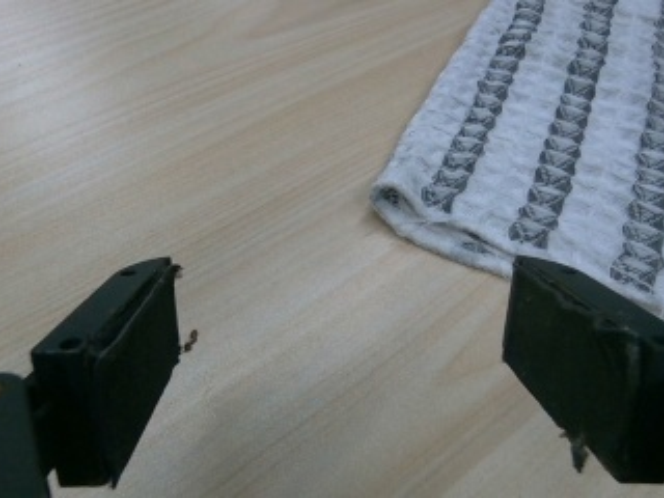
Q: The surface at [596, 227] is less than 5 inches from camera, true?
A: No.
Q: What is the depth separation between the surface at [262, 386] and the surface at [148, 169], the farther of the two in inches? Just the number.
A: 1.6
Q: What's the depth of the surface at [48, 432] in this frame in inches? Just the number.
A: 2.4
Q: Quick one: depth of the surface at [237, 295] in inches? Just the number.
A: 5.5
